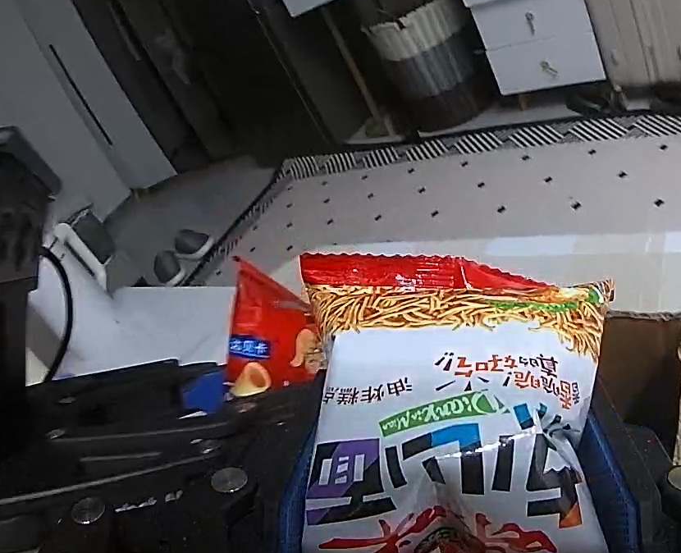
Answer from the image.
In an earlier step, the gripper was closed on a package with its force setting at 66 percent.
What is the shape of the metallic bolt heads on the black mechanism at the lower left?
Round

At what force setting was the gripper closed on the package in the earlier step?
66 percent

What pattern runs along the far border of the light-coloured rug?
Black and white stripes

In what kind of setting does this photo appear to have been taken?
An indoor room

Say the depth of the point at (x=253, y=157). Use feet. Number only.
8.5

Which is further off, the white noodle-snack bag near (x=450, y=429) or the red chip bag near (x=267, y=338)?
red chip bag

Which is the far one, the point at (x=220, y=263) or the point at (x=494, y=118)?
point at (x=220, y=263)

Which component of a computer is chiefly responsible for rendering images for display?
The graphics processing unit (GPU)

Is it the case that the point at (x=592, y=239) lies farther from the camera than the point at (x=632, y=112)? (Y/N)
N

